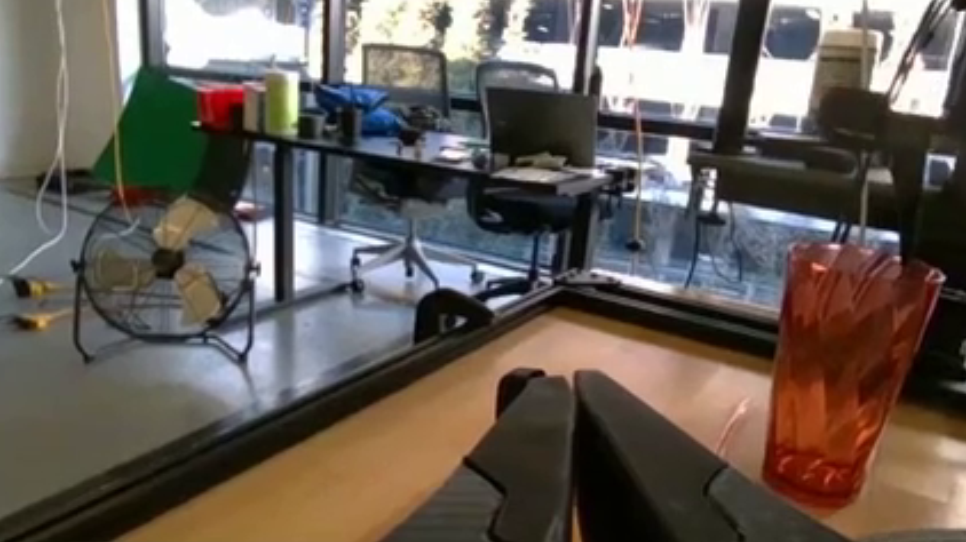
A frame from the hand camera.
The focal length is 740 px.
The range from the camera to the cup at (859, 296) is 18.0in.
